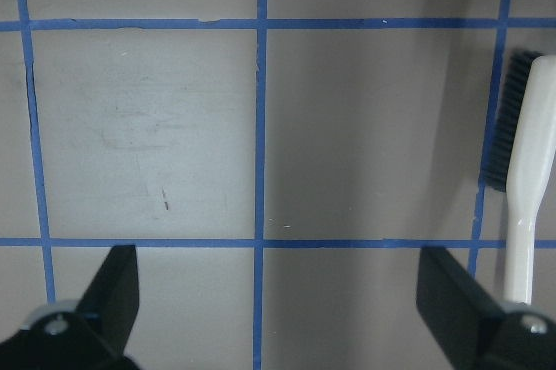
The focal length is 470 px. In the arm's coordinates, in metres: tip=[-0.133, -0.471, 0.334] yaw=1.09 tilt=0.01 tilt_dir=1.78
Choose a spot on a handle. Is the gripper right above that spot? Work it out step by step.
Handle: at (534, 140)
Going straight down, the gripper lands at: (260, 117)
Error right in the image ≈ 0.255 m
Error up in the image ≈ -0.017 m
Image right, in the arm's axes = (cos(yaw), sin(yaw)) = (cos(1.09), sin(1.09)) = (0.462, 0.887)
Image up, in the arm's axes = (-sin(yaw), cos(yaw)) = (-0.887, 0.462)
Move = error right × image right + error up × image up = 0.255 × (0.462, 0.887) + (-0.017) × (-0.887, 0.462) = (0.133, 0.218) m
Target = tip + move = (-0.133, -0.471) + (0.133, 0.218) = (0.000, -0.253) m
Length of the move = √(0.133² + 0.218²) = 0.255 m
Lined up (within 0.02 m)? 0.255 ≥ 0.02, so no
